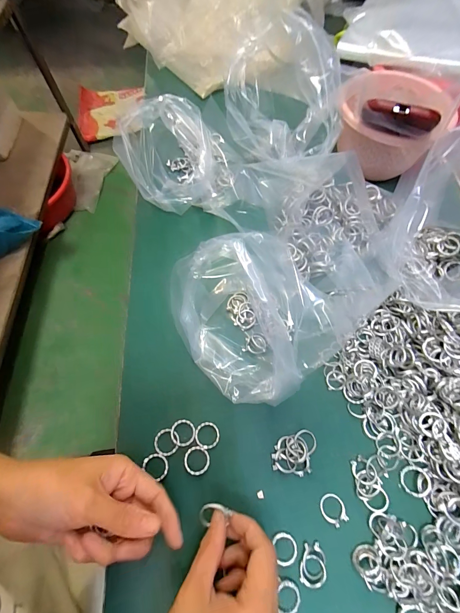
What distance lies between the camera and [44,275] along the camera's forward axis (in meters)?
1.235

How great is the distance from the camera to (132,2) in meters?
0.587

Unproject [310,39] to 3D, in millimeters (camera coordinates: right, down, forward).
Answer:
(80, -265, 293)

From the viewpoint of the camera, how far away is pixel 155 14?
53.6cm

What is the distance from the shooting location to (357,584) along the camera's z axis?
9.34 inches

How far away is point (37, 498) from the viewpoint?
197mm

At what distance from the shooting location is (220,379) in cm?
30.2

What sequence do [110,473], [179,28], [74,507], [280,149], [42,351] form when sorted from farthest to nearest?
1. [42,351]
2. [179,28]
3. [280,149]
4. [110,473]
5. [74,507]

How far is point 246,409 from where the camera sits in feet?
0.987

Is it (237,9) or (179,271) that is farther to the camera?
(237,9)

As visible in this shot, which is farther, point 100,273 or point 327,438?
point 100,273

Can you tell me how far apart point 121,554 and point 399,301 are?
1.144 feet

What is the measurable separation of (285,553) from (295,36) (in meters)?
0.483

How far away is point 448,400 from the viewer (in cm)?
27.1

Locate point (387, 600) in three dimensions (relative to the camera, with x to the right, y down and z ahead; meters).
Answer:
(0.127, 0.236, 0.233)

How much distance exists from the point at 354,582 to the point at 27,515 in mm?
256

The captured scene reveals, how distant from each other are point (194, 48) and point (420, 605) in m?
0.795

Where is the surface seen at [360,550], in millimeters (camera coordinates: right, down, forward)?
(110, 206, 246)

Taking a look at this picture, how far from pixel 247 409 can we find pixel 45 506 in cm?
17.9

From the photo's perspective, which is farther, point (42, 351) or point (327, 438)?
point (42, 351)

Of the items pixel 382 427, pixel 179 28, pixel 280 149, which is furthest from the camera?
pixel 179 28

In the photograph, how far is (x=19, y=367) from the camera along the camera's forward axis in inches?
41.19

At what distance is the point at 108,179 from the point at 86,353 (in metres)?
0.832
